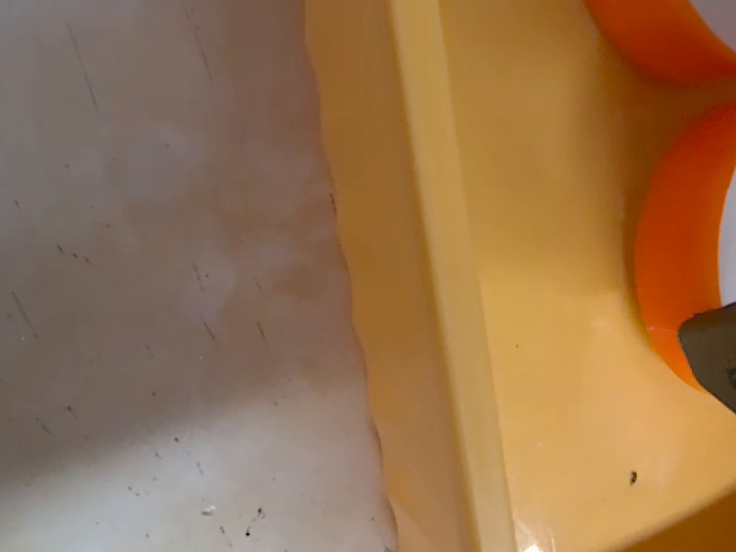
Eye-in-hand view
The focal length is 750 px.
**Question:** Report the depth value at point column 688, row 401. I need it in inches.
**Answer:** About 7.0 inches from the camera.

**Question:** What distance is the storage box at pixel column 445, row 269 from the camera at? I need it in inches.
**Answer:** The depth is 3.2 inches.

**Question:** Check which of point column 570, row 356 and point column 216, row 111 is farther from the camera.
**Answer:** Point column 570, row 356, I'd say.

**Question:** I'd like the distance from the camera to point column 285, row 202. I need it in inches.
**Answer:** Point column 285, row 202 sits about 5.6 inches away.

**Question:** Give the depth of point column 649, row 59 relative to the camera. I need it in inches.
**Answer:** Point column 649, row 59 sits about 6.4 inches away.

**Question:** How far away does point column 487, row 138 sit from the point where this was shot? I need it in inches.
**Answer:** It's roughly 6.1 inches from the lens.

